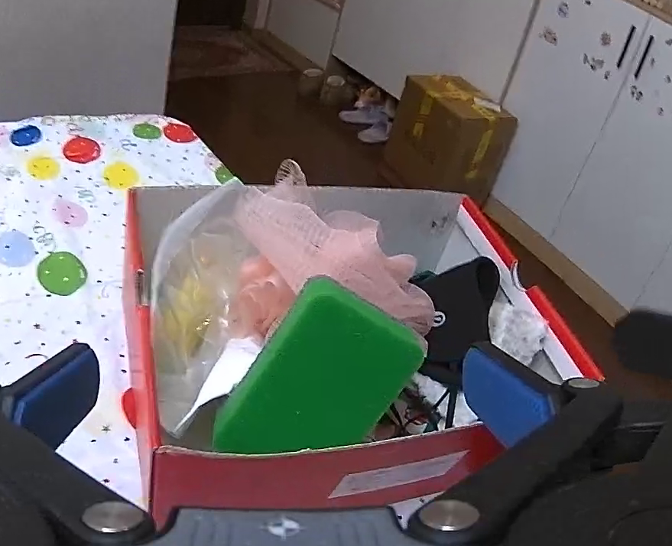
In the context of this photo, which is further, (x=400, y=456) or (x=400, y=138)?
(x=400, y=138)

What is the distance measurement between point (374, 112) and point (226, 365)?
7.471 ft

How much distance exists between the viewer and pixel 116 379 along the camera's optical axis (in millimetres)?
373

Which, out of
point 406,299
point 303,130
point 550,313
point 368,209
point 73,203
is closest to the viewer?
point 406,299

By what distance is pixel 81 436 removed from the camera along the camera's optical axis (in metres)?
0.33

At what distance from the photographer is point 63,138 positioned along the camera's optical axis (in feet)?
1.87

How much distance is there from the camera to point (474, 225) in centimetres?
45.7

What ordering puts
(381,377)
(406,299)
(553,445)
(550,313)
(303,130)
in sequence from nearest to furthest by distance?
(553,445) → (381,377) → (406,299) → (550,313) → (303,130)

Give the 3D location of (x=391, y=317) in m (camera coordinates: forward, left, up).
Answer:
(0.297, -0.029, -0.023)

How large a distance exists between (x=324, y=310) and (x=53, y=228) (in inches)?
12.46

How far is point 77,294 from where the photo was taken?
1.372 ft

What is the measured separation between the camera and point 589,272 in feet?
5.99

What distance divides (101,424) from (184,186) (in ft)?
0.56

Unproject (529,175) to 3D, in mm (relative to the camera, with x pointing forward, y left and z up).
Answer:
(1926, -689, 330)

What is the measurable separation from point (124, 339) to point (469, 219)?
288mm

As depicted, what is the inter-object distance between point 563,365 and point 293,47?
2809 millimetres

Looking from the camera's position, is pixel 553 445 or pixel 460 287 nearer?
pixel 553 445

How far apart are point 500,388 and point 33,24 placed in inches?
51.59

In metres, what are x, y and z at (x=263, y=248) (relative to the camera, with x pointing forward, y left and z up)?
(0.315, 0.040, 0.014)

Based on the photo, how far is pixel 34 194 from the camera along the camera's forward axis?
489mm

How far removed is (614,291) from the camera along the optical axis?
1762 millimetres

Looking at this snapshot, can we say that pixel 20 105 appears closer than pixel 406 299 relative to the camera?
No

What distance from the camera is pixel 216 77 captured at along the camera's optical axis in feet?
8.24
